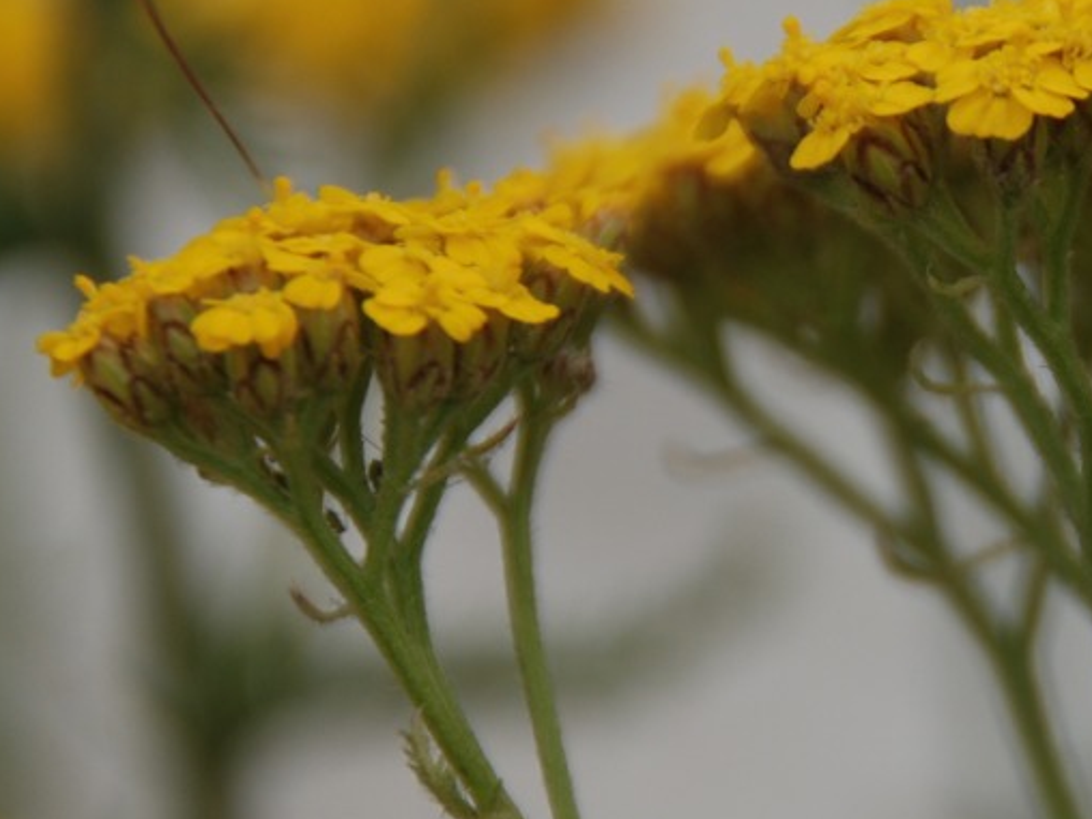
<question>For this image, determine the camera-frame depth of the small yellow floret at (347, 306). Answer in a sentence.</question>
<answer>The z-distance from the camera to the small yellow floret at (347, 306) is 0.168 m.</answer>
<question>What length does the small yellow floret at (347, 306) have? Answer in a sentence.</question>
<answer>The span of the small yellow floret at (347, 306) along its longest direction is 0.022 m.</answer>
